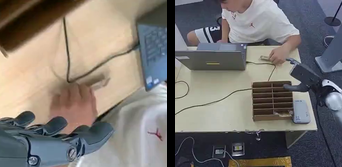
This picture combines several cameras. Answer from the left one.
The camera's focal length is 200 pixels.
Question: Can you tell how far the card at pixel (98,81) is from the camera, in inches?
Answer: 20.8 inches

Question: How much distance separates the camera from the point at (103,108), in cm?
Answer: 61.4 centimeters

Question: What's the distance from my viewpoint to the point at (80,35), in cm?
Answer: 41.6 centimeters

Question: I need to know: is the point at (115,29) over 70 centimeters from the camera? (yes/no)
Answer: no

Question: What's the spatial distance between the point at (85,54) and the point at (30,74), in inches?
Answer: 5.1 inches

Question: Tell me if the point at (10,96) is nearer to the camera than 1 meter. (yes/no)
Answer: yes

